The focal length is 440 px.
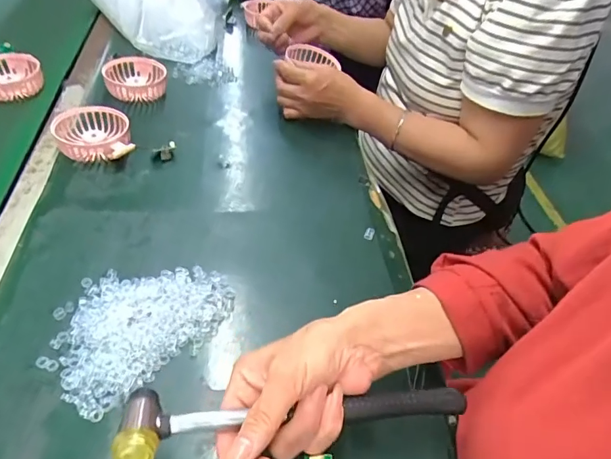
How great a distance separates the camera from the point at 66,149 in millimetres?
548

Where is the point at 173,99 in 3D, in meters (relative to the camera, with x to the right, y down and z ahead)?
(-0.205, -0.201, 0.707)

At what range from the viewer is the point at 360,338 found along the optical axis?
31.5 cm

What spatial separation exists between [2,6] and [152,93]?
0.726 metres

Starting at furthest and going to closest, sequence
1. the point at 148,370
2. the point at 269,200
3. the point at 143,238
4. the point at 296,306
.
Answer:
the point at 269,200, the point at 143,238, the point at 296,306, the point at 148,370

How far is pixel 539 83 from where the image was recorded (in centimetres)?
52.2

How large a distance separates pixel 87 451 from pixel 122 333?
0.315 feet

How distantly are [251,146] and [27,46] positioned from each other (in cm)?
81.1

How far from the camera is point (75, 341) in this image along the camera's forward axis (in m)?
0.388

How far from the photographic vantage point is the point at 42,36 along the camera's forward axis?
42.13 inches

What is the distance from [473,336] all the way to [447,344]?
0.025 meters

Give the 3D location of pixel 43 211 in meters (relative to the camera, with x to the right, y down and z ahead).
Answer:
(-0.288, -0.019, 0.497)

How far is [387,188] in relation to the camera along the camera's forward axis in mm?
748

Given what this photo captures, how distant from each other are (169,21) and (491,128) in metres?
0.569

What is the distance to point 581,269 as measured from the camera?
0.311 meters

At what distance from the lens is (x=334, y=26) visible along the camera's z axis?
73.7 centimetres

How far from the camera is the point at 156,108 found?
68.1cm

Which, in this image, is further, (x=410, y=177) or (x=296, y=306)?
(x=410, y=177)

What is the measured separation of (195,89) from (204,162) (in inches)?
7.68

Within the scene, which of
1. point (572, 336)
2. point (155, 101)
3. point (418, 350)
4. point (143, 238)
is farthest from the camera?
point (155, 101)

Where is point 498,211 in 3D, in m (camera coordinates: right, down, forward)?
(0.346, -0.032, 0.789)

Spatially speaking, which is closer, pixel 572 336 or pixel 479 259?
pixel 572 336

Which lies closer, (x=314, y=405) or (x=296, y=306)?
(x=314, y=405)
